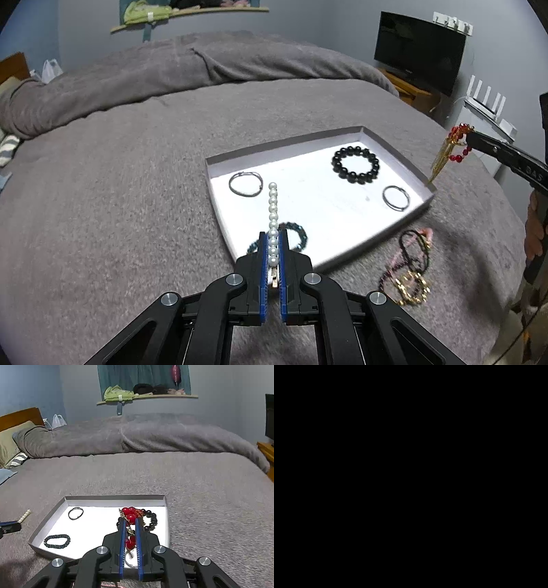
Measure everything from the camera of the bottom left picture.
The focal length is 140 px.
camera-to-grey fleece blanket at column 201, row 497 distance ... 35.7 cm.
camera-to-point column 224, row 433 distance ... 64.9 cm.
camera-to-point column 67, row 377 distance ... 191.3 cm.
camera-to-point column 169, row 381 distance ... 224.4 cm.
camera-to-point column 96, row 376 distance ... 190.6 cm.
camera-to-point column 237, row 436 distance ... 62.3 cm.
